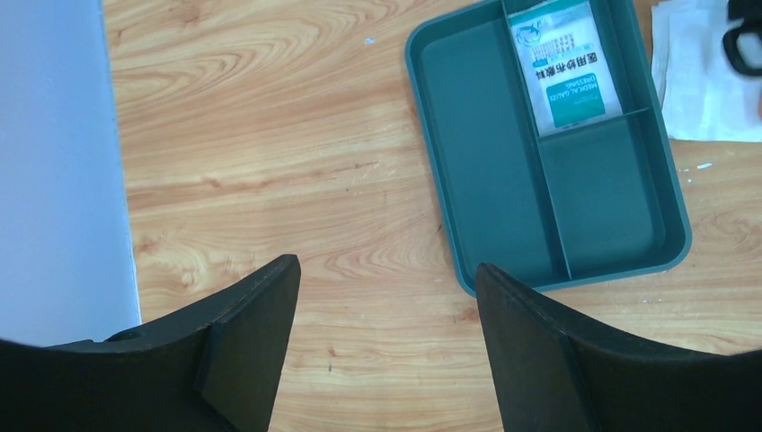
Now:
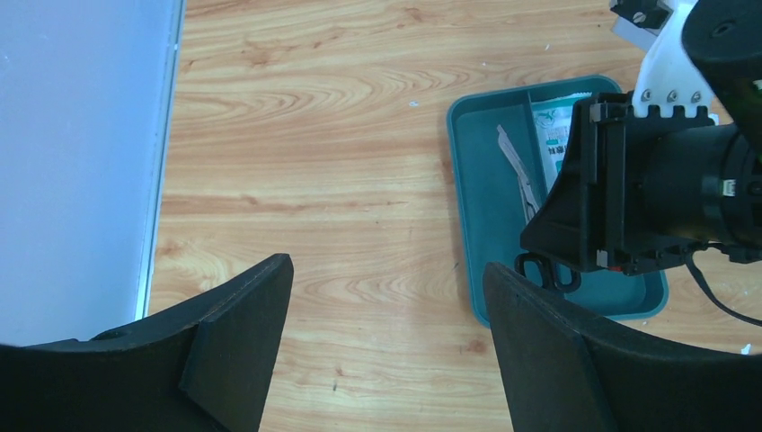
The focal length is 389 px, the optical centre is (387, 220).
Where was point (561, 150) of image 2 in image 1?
[552, 72]
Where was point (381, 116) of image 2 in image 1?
[334, 63]
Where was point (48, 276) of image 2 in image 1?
[27, 295]
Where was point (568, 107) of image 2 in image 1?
[557, 12]
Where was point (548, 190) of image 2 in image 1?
[539, 126]
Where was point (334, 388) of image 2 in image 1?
[329, 368]
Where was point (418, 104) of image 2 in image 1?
[374, 40]
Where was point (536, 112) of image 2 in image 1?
[516, 27]
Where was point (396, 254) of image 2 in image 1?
[373, 223]
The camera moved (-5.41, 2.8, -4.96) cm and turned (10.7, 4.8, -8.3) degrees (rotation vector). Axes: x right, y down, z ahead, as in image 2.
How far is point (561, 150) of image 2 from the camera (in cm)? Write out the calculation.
Match in image 1: (552, 72)
Lens distortion: small
With the camera's turn undone = (552, 72) rotated by (-10.7, -4.8, 8.3) degrees = (521, 174)
Disparity in x = 521 - 561 = -40 px
Pixels from centre = 521 - 387 = 134 px
Depth = (focal length · move right - pixels from centre · move ahead) / disparity = (389 · (-5.41) - 134 · (-4.96)) / (-40) = (-2104.49 - (-664.64)) / (-40) = -1439.85 / (-40) = 36.0 cm
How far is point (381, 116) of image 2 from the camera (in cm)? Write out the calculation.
Match in image 1: (334, 63)
Lens distortion: small
With the camera's turn undone = (334, 63) rotated by (-10.7, -4.8, 8.3) degrees = (322, 133)
Disparity in x = 322 - 381 = -59 px
Pixels from centre = 322 - 387 = -65 px
Depth = (focal length · move right - pixels from centre · move ahead) / disparity = (389 · (-5.41) - (-65) · (-4.96)) / (-59) = (-2104.49 - 322.4) / (-59) = -2426.89 / (-59) = 41.1 cm
